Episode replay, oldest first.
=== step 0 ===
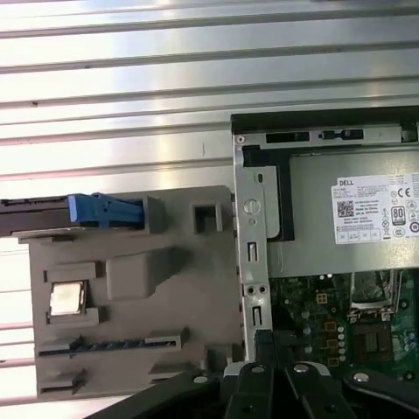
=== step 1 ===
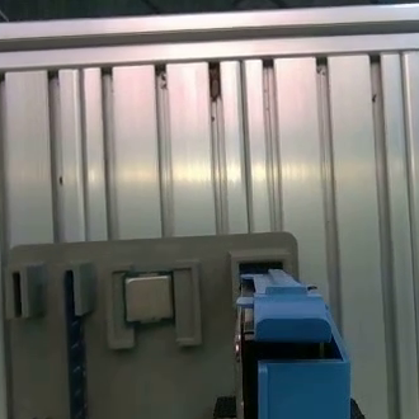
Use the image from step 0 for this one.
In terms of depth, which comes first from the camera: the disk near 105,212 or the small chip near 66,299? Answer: the disk
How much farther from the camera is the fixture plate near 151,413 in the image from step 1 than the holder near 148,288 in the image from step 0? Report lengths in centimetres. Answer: 12.6 centimetres
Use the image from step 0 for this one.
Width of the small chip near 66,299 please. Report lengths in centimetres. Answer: 3.7 centimetres
